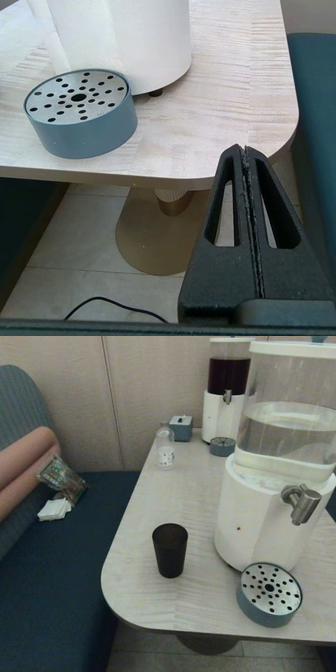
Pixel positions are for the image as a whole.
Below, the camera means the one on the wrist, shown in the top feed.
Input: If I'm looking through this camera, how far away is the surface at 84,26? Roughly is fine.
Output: Approximately 37 centimeters.
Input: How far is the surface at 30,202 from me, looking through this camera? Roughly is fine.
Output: About 109 centimeters.
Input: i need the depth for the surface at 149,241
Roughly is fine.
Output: 114 centimeters or so.
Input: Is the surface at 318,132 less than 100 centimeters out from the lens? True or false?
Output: true
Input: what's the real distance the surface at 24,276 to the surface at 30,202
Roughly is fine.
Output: About 26 centimeters.
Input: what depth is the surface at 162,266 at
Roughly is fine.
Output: 106 centimeters.
